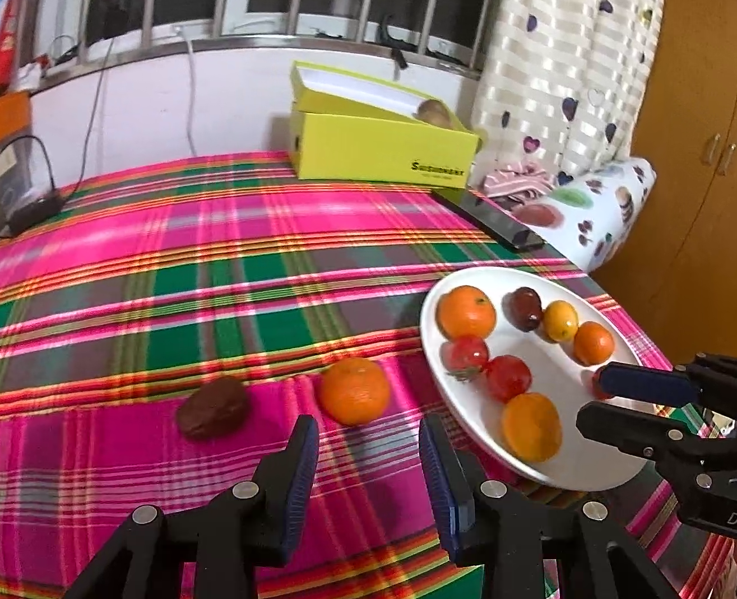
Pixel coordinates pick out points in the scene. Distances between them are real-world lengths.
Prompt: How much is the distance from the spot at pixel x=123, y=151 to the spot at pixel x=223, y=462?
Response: 0.664 meters

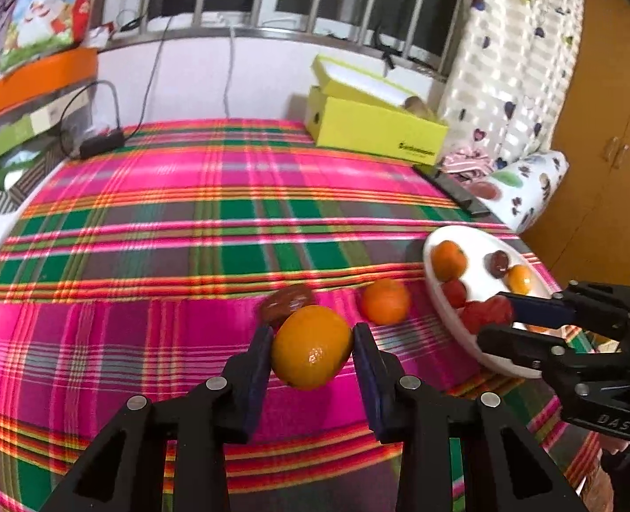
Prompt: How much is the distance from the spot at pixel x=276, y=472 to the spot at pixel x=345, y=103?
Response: 0.488 meters

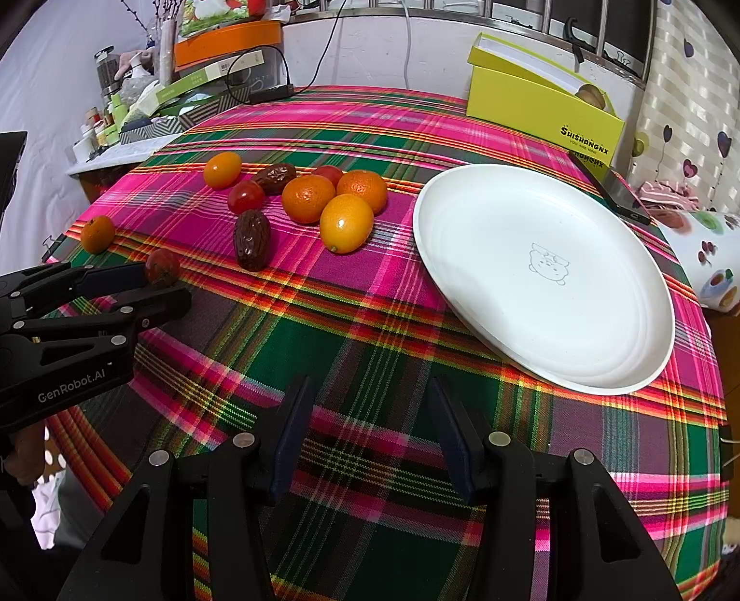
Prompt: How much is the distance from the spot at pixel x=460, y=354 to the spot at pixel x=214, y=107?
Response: 0.664 meters

